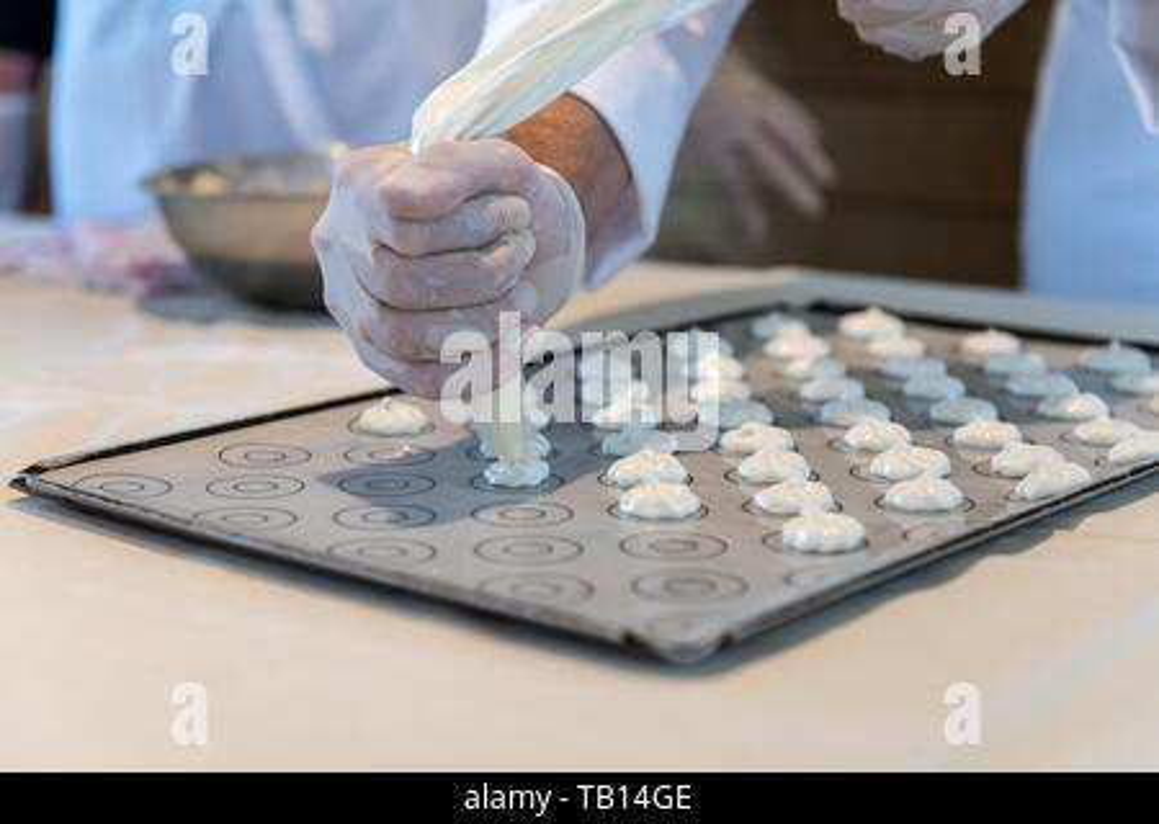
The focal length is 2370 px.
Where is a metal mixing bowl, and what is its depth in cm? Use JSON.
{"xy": [251, 222], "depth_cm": 136.5}
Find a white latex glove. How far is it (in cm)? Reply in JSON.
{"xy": [444, 251], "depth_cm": 97.0}
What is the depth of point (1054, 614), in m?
0.879
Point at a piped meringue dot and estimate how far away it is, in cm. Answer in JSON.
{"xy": [755, 439], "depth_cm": 103.9}
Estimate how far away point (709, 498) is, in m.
0.973
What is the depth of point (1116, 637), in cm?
86.3
